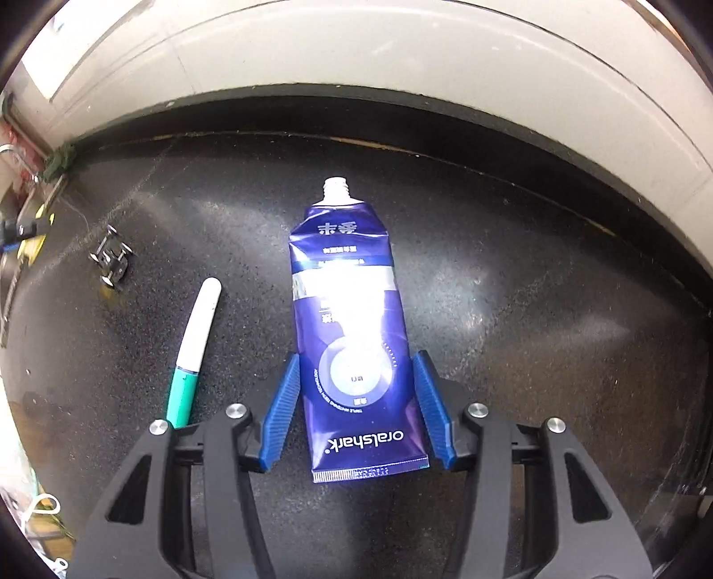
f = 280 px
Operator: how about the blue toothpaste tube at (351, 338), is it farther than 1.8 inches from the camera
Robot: yep
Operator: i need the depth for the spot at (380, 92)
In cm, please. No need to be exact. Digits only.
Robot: 16
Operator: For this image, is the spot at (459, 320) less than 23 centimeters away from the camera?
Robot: yep
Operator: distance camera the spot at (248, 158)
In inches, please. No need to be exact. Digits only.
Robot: 8
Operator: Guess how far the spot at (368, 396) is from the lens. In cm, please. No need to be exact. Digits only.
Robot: 10
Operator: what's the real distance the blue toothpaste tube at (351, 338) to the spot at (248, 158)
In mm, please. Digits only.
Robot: 194
